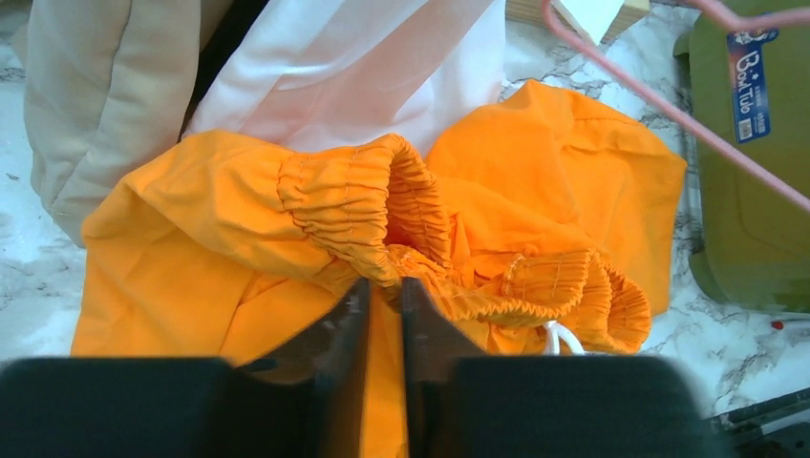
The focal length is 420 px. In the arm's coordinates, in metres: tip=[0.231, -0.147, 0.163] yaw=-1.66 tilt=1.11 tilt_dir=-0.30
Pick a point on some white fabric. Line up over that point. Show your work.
White fabric: pixel (310, 100)
Going straight down, the gripper lands at: (313, 299)
Offset right in the picture ≈ -0.026 m
Offset up in the picture ≈ 0.083 m
Picture right, in the arm's axes = (cos(yaw), sin(yaw)) = (cos(-1.66), sin(-1.66)) = (-0.089, -0.996)
Picture up, in the arm's axes = (-sin(yaw), cos(yaw)) = (0.996, -0.089)
Move = offset right · picture right + offset up · picture up = -0.026 · (-0.089, -0.996) + 0.083 · (0.996, -0.089) = (0.085, 0.019) m
Target = tip + move = (0.231, -0.147) + (0.085, 0.019) = (0.316, -0.128) m
Length of the move = √(0.085² + 0.019²) = 0.087 m
Lined up already (within 0.02 m)? 0.087 ≥ 0.02, so no
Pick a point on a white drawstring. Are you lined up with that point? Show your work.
White drawstring: pixel (555, 331)
Going straight down, the gripper lands at: (313, 299)
Offset right in the picture ≈ 0.092 m
Offset up in the picture ≈ -0.019 m
Picture right, in the arm's axes = (cos(yaw), sin(yaw)) = (cos(-1.66), sin(-1.66)) = (-0.089, -0.996)
Picture up, in the arm's axes = (-sin(yaw), cos(yaw)) = (0.996, -0.089)
Move = offset right · picture right + offset up · picture up = 0.092 · (-0.089, -0.996) + (-0.019) · (0.996, -0.089) = (-0.027, -0.090) m
Target = tip + move = (0.231, -0.147) + (-0.027, -0.090) = (0.204, -0.237) m
Length of the move = √((-0.027)² + (-0.090)²) = 0.094 m
Lined up (within 0.02 m)? 0.094 ≥ 0.02, so no
